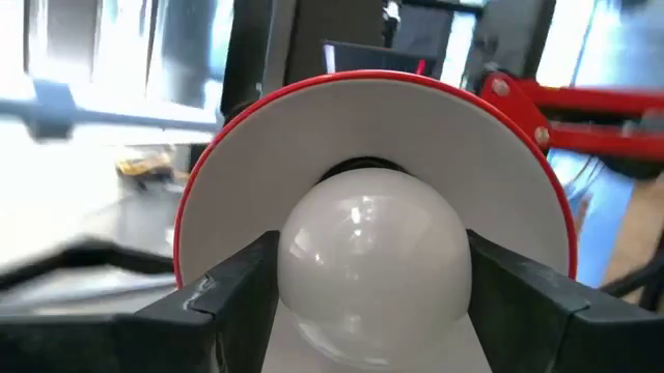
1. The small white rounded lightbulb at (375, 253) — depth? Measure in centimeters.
8.5
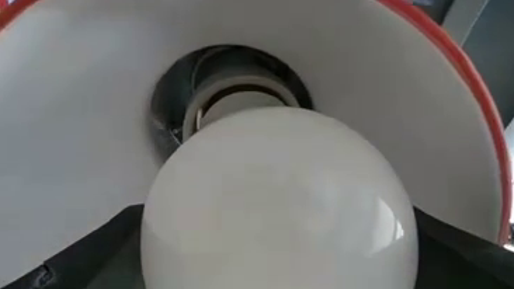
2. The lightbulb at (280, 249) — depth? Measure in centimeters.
8.2
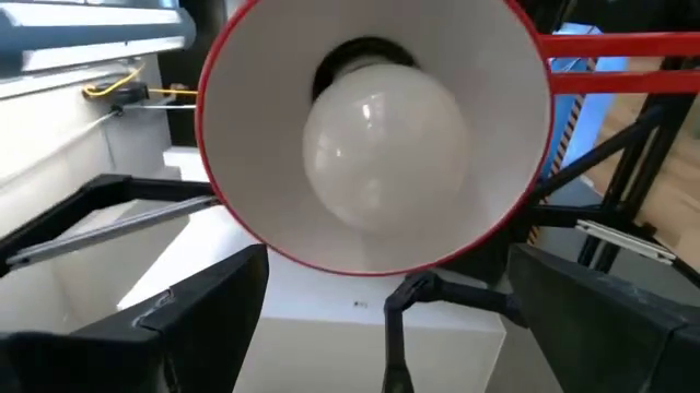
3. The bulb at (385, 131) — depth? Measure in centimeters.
12.6
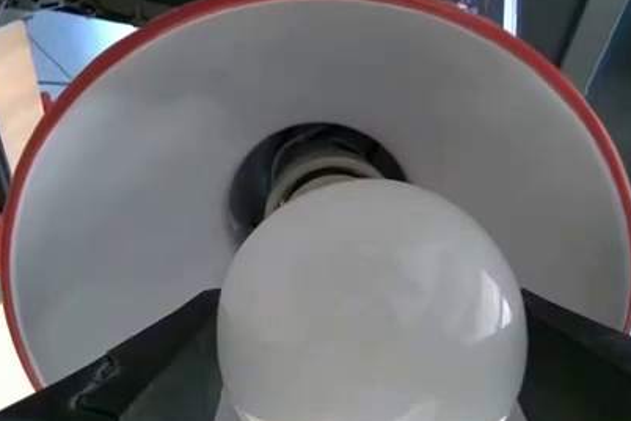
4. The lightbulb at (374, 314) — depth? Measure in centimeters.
8.3
